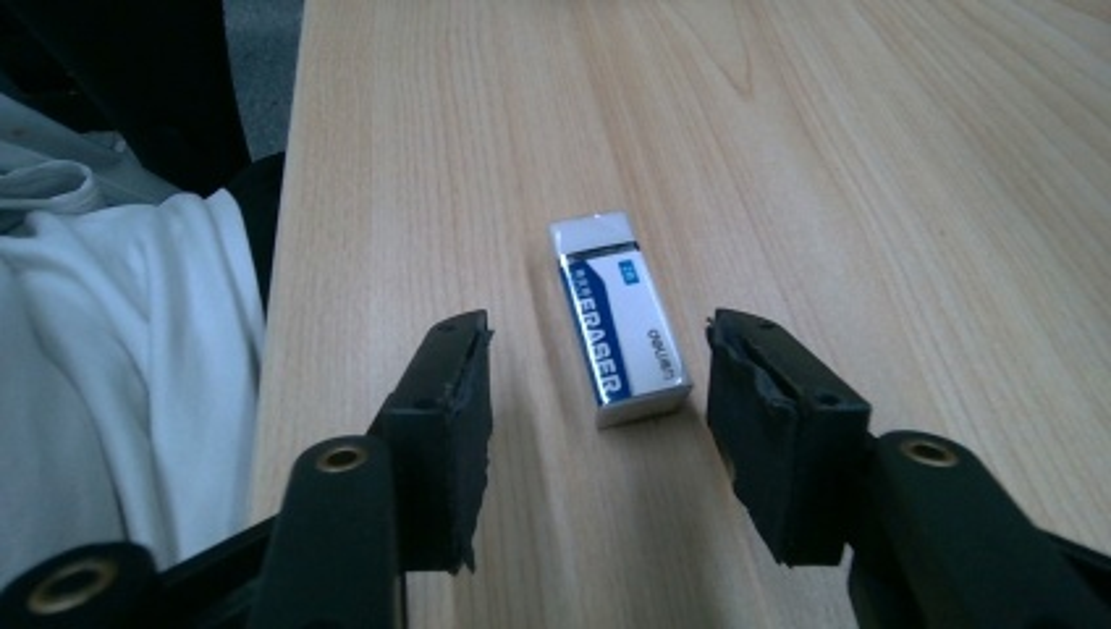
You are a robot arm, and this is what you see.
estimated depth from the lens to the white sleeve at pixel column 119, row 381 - 16.6 centimetres
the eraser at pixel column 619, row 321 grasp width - 1.7 centimetres
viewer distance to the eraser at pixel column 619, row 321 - 10.6 centimetres
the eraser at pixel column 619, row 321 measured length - 4.3 centimetres
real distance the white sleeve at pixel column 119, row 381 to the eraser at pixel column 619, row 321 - 15.3 centimetres
